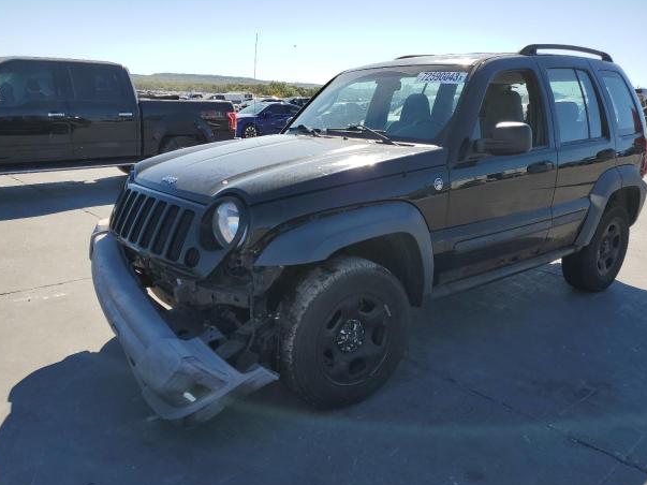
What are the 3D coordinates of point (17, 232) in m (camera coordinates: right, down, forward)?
(-3.45, -0.12, 6.47)

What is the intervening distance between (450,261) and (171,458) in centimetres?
189

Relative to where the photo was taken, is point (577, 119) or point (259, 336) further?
point (577, 119)

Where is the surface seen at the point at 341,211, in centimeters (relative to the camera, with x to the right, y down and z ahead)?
(9, -15, 281)

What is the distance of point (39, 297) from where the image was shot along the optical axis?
4.53 m

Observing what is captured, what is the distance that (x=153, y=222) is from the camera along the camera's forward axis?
302 centimetres

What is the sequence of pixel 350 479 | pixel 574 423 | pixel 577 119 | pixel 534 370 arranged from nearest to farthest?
pixel 350 479
pixel 574 423
pixel 534 370
pixel 577 119

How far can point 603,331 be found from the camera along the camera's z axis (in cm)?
413

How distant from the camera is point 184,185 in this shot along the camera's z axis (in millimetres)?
2989

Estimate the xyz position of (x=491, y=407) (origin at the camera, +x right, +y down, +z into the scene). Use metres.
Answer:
(0.93, 0.91, 3.12)

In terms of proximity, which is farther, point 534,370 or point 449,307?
point 449,307

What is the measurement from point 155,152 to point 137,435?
7582mm

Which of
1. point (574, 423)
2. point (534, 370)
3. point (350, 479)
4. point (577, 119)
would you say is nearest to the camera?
point (350, 479)

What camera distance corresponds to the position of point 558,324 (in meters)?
4.24

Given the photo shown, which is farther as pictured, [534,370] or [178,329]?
[534,370]

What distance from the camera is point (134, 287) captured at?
9.68ft

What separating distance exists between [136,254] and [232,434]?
3.88 feet

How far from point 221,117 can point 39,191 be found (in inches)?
130

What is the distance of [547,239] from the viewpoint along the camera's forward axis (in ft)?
13.5

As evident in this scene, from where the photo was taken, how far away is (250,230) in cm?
258

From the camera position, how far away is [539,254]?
13.6 feet

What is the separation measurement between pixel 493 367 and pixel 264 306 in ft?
5.36

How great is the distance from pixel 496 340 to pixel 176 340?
7.77 feet
